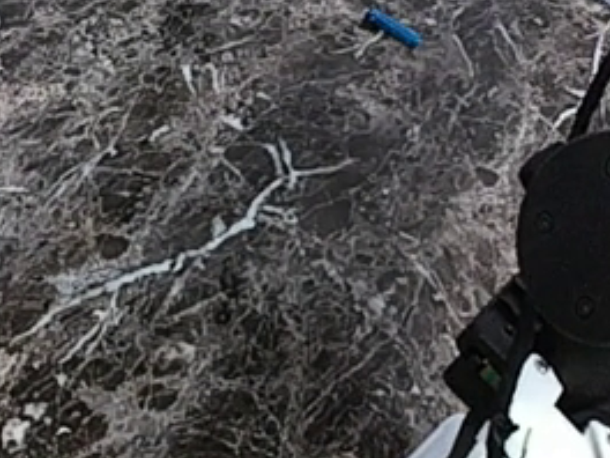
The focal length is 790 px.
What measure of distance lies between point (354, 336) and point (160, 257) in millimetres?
110

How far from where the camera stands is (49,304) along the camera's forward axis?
375mm

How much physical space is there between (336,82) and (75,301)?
0.758 feet

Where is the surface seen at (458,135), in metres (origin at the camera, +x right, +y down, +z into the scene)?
(0.103, -0.062, 0.522)

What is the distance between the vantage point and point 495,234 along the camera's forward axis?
48.7cm

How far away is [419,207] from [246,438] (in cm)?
18.4

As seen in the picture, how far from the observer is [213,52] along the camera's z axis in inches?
19.54

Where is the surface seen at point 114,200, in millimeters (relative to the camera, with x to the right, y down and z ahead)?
(-102, -15, 416)

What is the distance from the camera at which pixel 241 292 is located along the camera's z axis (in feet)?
1.350

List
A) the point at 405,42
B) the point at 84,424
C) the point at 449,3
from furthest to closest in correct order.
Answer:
the point at 449,3, the point at 405,42, the point at 84,424

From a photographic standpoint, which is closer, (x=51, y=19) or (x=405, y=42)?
(x=51, y=19)

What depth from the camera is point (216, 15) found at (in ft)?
1.685

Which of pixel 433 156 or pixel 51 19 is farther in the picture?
pixel 433 156

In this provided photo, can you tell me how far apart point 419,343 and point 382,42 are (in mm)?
228

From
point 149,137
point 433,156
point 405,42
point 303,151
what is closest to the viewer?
point 149,137

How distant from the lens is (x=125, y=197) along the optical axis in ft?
1.376

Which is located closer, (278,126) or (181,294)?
(181,294)

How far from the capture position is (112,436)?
35.1cm

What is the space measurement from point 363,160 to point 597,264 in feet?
0.954

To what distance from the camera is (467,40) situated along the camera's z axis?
0.582 metres

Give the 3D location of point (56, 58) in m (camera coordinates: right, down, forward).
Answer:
(-0.149, -0.103, 0.455)

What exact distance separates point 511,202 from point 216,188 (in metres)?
0.196

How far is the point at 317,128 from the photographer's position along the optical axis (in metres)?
0.488
